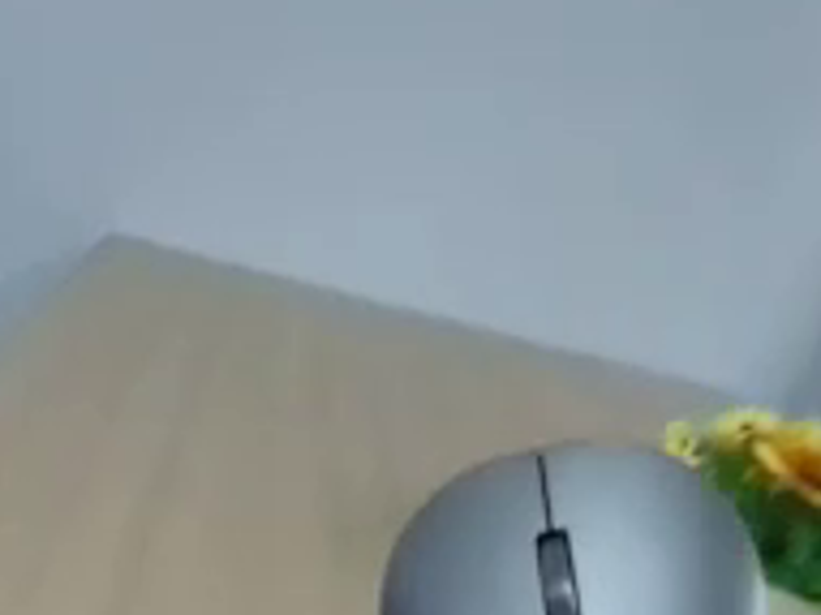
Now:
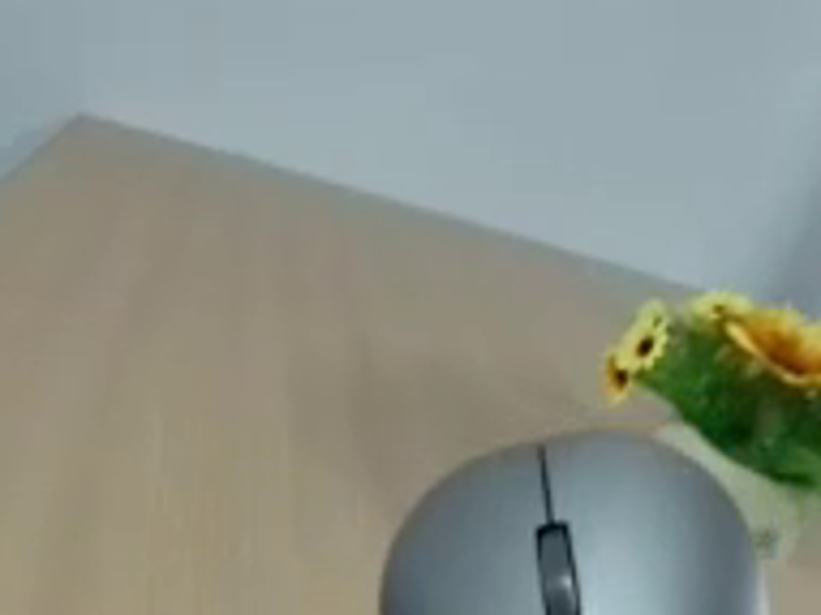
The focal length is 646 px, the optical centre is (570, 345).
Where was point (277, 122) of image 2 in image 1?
[304, 237]
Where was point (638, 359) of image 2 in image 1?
hidden
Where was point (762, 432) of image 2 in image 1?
[793, 551]
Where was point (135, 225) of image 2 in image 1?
[167, 346]
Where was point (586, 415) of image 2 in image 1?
hidden
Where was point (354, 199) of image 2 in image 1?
[380, 312]
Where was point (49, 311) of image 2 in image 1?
[84, 437]
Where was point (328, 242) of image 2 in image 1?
[356, 359]
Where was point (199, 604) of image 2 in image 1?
out of view
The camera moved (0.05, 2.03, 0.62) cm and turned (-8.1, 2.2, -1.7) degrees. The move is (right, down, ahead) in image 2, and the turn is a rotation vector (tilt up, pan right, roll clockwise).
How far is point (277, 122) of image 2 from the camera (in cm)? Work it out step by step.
Same point in image 1: (304, 237)
Lens distortion: too large to triangulate
Depth by eye ≈ 75.6 cm
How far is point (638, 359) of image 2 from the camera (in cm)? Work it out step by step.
Same point in image 1: hidden, so can't triangulate
Depth by eye ≈ 37.9 cm
